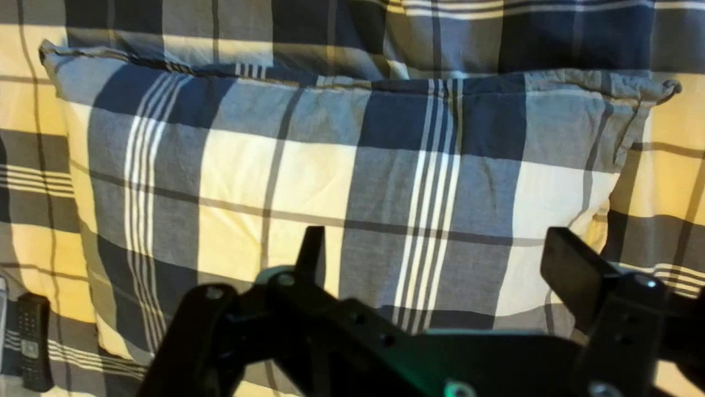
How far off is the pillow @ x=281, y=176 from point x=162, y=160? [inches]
5.4
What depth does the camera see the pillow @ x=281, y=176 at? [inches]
15.7
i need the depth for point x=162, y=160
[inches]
16.9
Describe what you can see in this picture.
Your black gripper is in front of a plaid pillow lying on matching blue, white and yellowish plaid fabric, with a dark remote control at the left edge.
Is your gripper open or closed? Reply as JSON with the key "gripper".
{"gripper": "open"}
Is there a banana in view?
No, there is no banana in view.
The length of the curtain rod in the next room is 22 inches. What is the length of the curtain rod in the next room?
The curtain rod in the next room is 22 inches long.
